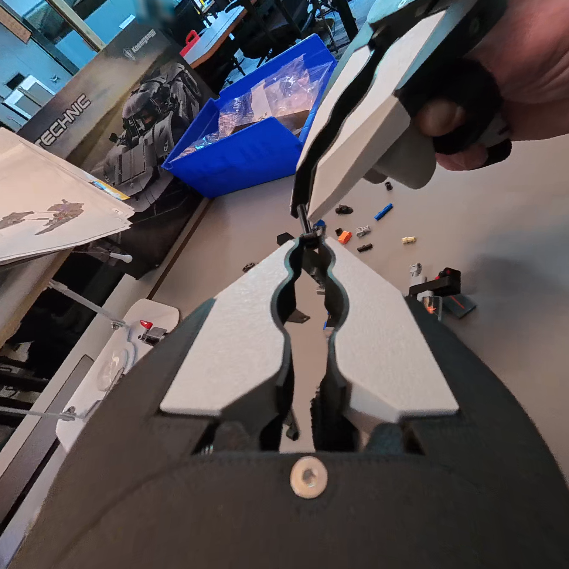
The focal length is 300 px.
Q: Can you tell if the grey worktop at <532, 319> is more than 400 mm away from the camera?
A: no
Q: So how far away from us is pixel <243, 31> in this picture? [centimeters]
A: 214.2 cm.
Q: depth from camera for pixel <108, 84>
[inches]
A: 20.4 in from the camera.
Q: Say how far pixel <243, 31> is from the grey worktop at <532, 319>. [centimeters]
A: Roughly 275.5 cm.
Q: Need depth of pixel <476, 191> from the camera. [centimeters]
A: It's 26.5 cm away.
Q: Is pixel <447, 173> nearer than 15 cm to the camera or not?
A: no
